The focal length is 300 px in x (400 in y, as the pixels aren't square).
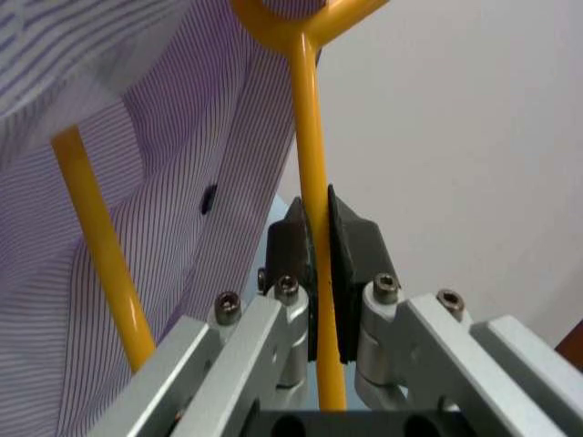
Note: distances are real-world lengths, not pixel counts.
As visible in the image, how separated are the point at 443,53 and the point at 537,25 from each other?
149 mm

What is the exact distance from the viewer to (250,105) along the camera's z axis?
6.19 inches

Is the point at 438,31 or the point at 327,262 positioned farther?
the point at 438,31

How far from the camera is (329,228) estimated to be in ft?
0.412

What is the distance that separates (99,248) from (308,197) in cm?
8.9

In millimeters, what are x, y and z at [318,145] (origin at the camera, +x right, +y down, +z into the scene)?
(12, -24, 125)

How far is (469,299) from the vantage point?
552 mm

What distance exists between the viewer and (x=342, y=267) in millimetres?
103

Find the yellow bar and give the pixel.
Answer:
(314, 228)

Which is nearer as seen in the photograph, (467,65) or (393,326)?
(393,326)

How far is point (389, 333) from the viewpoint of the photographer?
0.273 feet

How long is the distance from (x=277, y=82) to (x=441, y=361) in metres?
0.119

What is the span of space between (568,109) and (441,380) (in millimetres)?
632

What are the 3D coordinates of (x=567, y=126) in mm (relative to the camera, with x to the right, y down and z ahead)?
(470, -119, 496)

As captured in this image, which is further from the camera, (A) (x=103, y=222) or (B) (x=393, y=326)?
(A) (x=103, y=222)

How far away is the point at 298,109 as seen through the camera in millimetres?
124

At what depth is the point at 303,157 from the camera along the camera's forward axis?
12.6 cm

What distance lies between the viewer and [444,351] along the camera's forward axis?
2.49 inches
